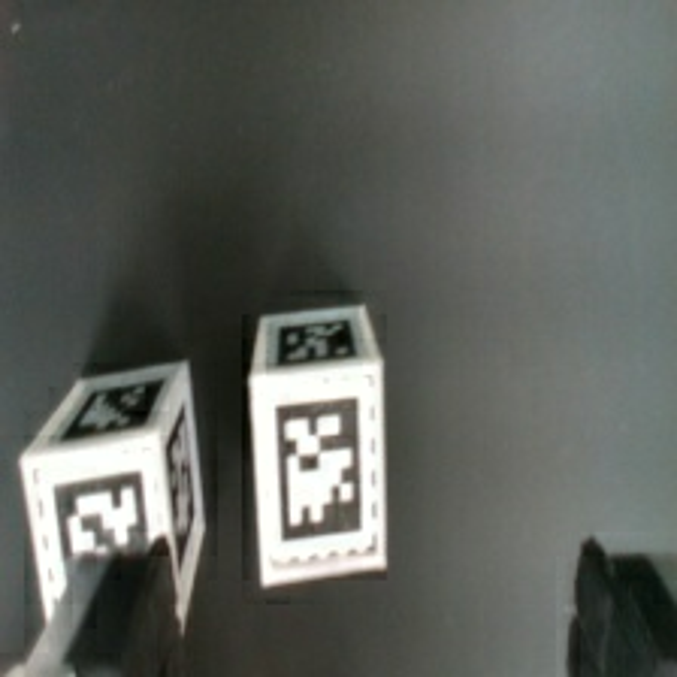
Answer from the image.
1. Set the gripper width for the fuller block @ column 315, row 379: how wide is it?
0.030 meters
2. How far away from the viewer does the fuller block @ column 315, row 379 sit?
0.109 meters
